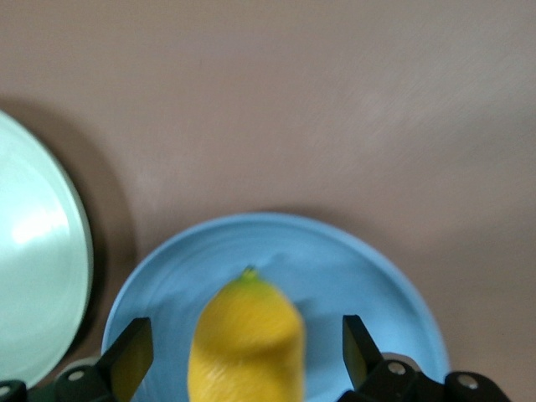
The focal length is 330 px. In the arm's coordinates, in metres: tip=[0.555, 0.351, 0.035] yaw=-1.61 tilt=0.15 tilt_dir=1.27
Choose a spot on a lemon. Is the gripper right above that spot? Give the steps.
Lemon: at (247, 343)
Spot straight below the gripper: (248, 320)
Error right in the image ≈ 0.001 m
Error up in the image ≈ -0.007 m
Image right, in the arm's axes = (cos(yaw), sin(yaw)) = (cos(-1.61), sin(-1.61)) = (-0.039, -0.999)
Image up, in the arm's axes = (-sin(yaw), cos(yaw)) = (0.999, -0.039)
Move = error right × image right + error up × image up = 0.001 × (-0.039, -0.999) + (-0.007) × (0.999, -0.039) = (-0.007, -0.001) m
Target = tip + move = (0.555, 0.351) + (-0.007, -0.001) = (0.548, 0.350) m
Length of the move = √((-0.007)² + (-0.001)²) = 0.007 m
Lined up (within 0.02 m)? 0.007 < 0.02, so yes
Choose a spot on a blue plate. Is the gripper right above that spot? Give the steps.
Blue plate: at (352, 268)
Spot straight below the gripper: (248, 320)
Error right in the image ≈ 0.054 m
Error up in the image ≈ 0.020 m
Image right, in the arm's axes = (cos(yaw), sin(yaw)) = (cos(-1.61), sin(-1.61)) = (-0.039, -0.999)
Image up, in the arm's axes = (-sin(yaw), cos(yaw)) = (0.999, -0.039)
Move = error right × image right + error up × image up = 0.054 × (-0.039, -0.999) + 0.020 × (0.999, -0.039) = (0.018, -0.055) m
Target = tip + move = (0.555, 0.351) + (0.018, -0.055) = (0.573, 0.296) m
Length of the move = √(0.018² + (-0.055)²) = 0.058 m
Lined up (within 0.02 m)? 0.058 ≥ 0.02, so no
